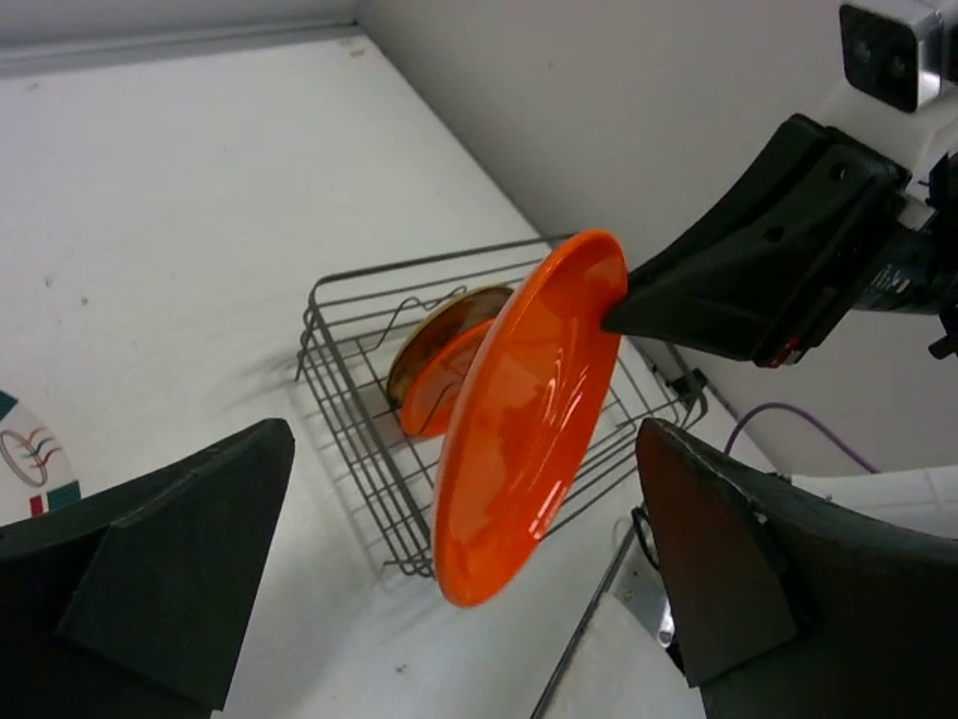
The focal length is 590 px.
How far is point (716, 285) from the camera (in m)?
0.253
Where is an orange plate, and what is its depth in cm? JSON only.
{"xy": [527, 411], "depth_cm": 25.3}
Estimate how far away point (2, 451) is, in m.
0.349
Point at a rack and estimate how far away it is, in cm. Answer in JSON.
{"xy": [361, 313], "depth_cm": 57.2}
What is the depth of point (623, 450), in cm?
70.4
